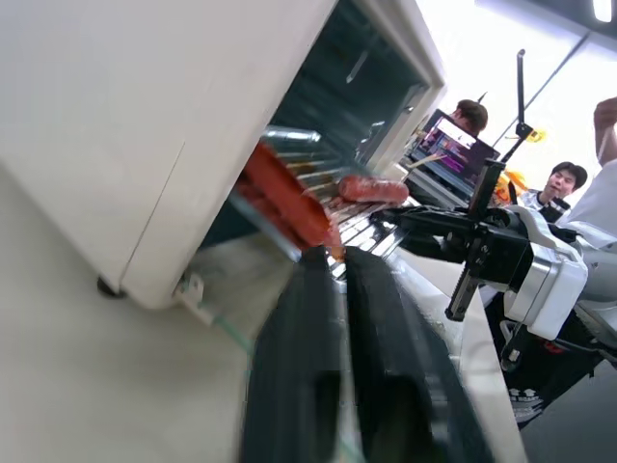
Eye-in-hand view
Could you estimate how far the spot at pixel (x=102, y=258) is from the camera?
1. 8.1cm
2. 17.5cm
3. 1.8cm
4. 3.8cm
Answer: 2
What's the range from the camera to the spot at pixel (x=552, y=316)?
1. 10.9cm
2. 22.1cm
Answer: 2
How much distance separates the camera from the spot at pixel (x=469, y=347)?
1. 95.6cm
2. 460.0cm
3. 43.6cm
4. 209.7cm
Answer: 3
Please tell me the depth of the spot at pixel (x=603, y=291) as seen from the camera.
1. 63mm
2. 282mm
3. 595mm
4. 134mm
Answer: 2
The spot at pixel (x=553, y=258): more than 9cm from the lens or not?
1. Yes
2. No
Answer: 1
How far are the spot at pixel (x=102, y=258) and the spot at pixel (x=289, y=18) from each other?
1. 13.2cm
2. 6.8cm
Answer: 1
